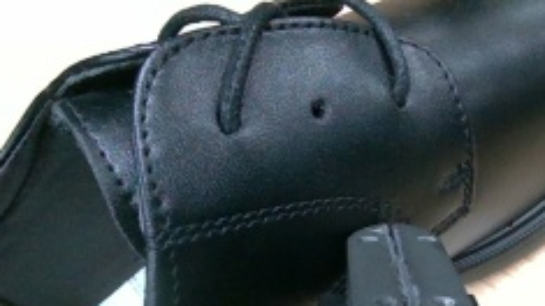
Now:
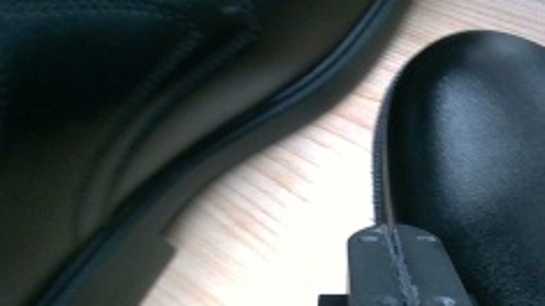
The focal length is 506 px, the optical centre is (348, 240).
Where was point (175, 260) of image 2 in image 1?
out of view
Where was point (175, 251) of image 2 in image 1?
out of view
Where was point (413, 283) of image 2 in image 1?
on the gripper
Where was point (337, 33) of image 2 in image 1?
out of view
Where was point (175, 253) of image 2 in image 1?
out of view
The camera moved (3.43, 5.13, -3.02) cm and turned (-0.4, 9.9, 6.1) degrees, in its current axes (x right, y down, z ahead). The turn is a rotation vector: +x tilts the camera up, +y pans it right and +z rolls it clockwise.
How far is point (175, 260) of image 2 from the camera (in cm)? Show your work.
Match in image 1: out of view, so can't triangulate
Estimated depth ≈ 18.6 cm
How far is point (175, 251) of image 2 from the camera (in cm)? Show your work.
Match in image 1: out of view, so can't triangulate
Estimated depth ≈ 18.6 cm
